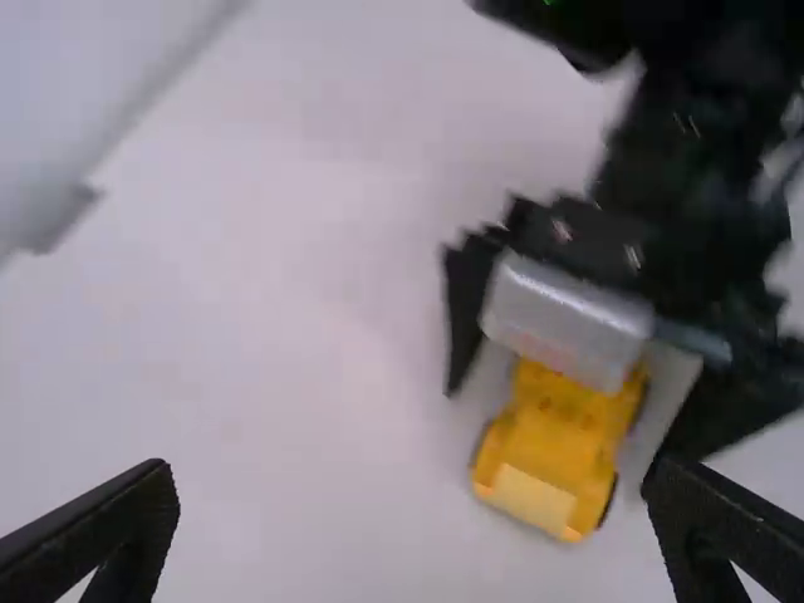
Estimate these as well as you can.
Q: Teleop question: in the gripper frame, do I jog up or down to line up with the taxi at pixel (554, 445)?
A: It's down in the gripper's frame.
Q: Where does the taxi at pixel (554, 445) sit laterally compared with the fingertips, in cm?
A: Should be 6.1 centimetres right.
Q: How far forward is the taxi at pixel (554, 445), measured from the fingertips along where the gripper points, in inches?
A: 3.7 inches or so.
